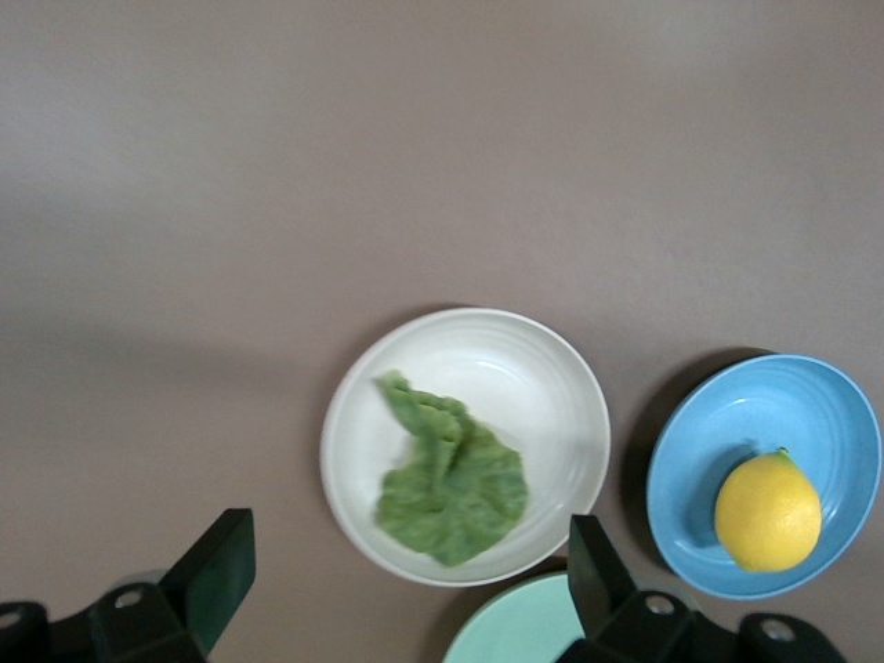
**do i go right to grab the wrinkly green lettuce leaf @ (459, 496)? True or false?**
True

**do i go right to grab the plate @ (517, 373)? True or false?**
True

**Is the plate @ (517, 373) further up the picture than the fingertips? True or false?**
True.

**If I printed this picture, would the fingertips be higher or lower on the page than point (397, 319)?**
In the picture, the fingertips appear lower than point (397, 319).

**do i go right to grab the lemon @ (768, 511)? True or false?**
True

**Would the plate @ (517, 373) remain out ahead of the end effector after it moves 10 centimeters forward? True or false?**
True

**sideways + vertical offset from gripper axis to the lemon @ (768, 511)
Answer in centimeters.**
To line the gripper up with the lemon @ (768, 511) in its own frame, it should move 23.5 centimeters right and 7.7 centimeters down.

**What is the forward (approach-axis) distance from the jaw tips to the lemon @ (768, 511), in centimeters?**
The approach depth from the fingertips to the lemon @ (768, 511) is about 20.1 centimeters.

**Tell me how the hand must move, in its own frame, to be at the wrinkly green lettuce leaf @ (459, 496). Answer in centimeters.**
In the end effector's own frame, reaching the wrinkly green lettuce leaf @ (459, 496) takes a move of 1.9 centimeters right, 6.6 centimeters down and 20.1 centimeters forward.

